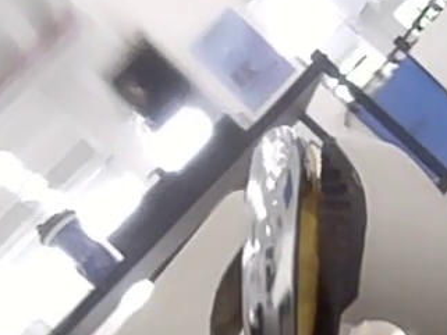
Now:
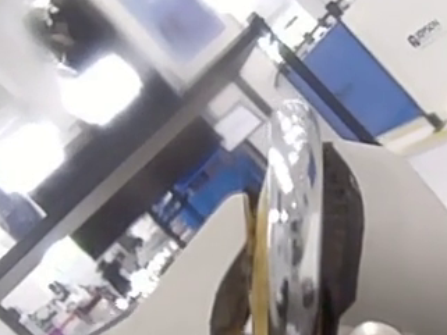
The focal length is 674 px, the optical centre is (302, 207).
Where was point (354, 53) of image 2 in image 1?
[425, 87]
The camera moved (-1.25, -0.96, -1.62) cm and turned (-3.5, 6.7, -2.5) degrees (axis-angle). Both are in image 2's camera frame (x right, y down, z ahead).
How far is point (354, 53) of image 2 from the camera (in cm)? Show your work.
Match in image 1: (425, 87)
Lens distortion: small
Without the rotation = (425, 87) rotated by (3.5, -6.7, 2.5) degrees = (352, 50)
Parallax in y = 50 - 53 = -3 px, too small to triangulate
Depth by eye ≈ 458.8 cm
